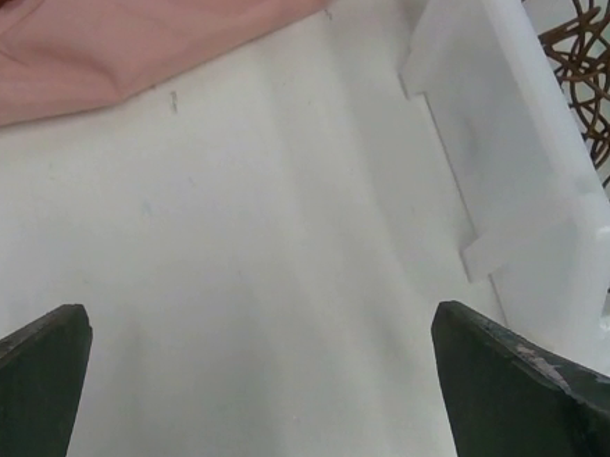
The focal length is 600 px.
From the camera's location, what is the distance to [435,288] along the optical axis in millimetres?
245

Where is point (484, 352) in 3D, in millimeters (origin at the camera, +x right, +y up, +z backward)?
(34, -24, -118)

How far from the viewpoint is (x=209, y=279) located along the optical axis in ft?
0.756

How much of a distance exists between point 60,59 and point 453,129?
0.539 ft

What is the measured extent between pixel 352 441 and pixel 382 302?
2.15 inches

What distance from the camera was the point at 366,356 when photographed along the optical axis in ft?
0.752

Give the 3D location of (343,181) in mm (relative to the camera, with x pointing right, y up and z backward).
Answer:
(16, 20, -257)

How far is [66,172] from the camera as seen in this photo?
238 mm

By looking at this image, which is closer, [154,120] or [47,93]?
[47,93]

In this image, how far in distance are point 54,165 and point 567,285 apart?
19.4 cm

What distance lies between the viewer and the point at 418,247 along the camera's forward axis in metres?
0.251

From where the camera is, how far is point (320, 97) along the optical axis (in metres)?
0.272

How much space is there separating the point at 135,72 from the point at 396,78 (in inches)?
4.69

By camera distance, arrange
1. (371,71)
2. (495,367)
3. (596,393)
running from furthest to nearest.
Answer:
(371,71)
(495,367)
(596,393)

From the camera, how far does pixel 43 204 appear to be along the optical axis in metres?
0.231

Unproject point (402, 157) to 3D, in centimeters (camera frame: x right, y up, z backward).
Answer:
(4.2, 3.1, -26.7)

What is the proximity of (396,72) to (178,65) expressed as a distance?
10.1 cm

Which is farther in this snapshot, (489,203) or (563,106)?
(489,203)

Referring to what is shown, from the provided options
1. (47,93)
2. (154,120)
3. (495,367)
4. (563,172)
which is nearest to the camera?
(495,367)

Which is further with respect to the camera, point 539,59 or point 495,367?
point 539,59

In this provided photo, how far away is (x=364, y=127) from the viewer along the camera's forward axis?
0.270m

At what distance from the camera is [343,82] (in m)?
0.278
